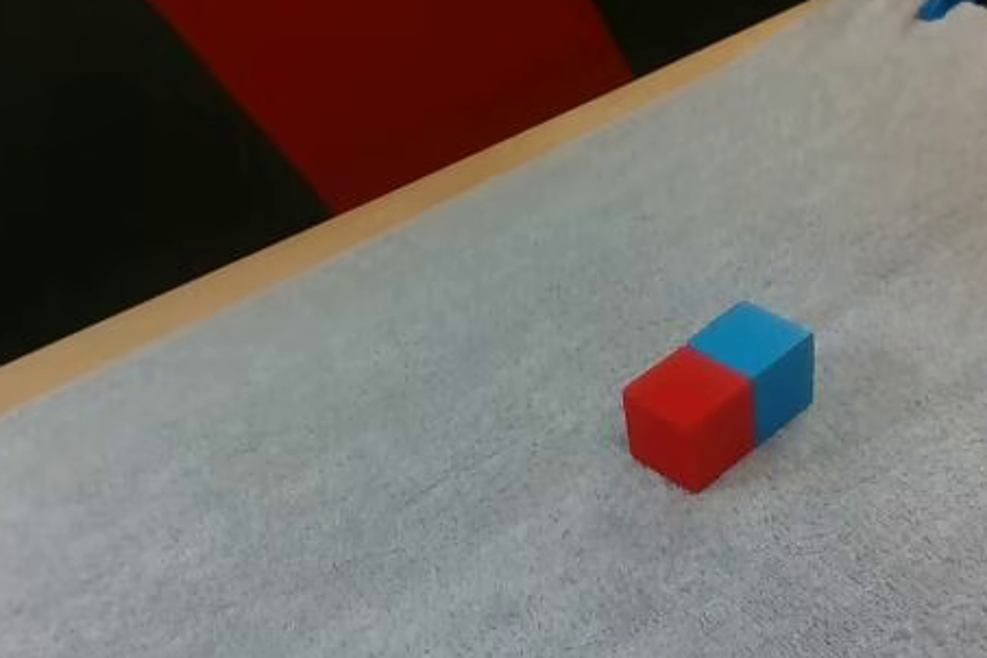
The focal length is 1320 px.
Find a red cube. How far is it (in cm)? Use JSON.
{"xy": [689, 410], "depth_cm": 54.4}
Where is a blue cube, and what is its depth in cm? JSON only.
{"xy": [752, 340], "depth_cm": 57.1}
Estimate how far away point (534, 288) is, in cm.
69.2
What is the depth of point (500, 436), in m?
0.608
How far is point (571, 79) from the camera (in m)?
1.191
